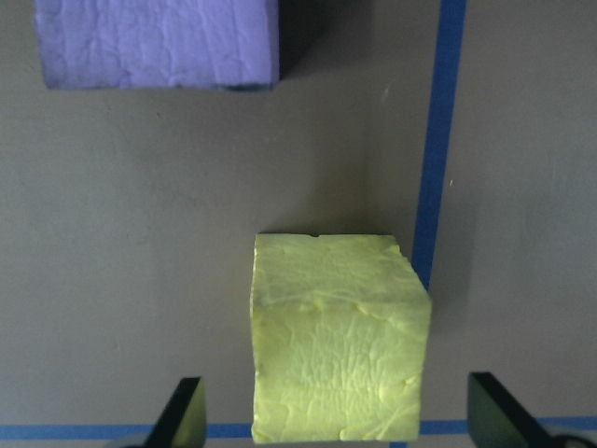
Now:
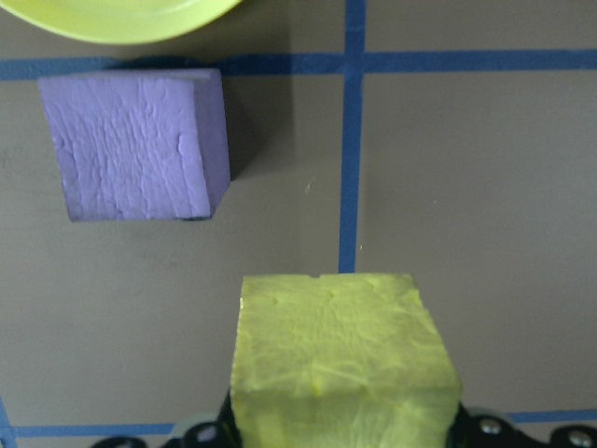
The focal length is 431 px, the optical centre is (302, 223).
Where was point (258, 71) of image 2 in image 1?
out of view
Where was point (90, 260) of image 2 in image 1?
[80, 193]
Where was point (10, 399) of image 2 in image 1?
out of view
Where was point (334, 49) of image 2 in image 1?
out of view
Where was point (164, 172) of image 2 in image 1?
[202, 2]
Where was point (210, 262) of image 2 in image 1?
[243, 200]
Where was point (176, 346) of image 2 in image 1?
[192, 317]
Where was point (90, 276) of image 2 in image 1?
[78, 216]
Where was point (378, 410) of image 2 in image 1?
moved
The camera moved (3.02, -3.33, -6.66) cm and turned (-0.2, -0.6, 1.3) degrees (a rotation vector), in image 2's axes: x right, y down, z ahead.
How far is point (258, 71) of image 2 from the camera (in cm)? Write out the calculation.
Match in image 1: out of view, so can't triangulate
Estimated depth ~ 21.3 cm
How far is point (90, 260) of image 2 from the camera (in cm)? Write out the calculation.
Match in image 1: (80, 193)
Lens distortion: small
With the camera's turn undone = (80, 193) rotated by (0.2, 0.6, -1.3) degrees = (85, 197)
Disparity in y = 197 - 260 = -63 px
Pixels from centre = 197 - 223 = -26 px
Depth = (focal length * move down - pixels from centre * move ahead) / disparity = (431 * (-3.33) - (-26) * (-6.66)) / (-63) = (-1435.23 - 173.16) / (-63) = -1608.39 / (-63) = 25.5 cm
